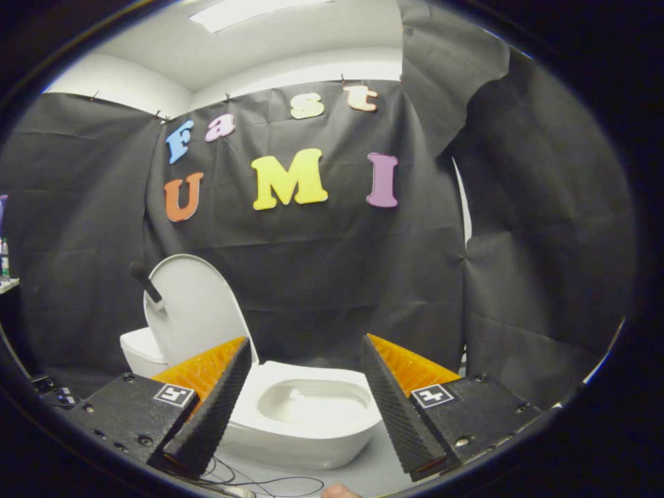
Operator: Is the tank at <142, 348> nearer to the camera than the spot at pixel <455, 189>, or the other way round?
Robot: The tank at <142, 348>
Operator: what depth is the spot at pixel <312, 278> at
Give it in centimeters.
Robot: Roughly 109.1 cm
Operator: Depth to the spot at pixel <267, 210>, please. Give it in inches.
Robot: Roughly 43.4 in
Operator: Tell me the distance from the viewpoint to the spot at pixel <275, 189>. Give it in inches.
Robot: Roughly 42.9 in
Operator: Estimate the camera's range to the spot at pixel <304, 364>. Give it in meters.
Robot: Roughly 1.115 m
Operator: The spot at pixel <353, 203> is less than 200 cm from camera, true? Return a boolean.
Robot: True
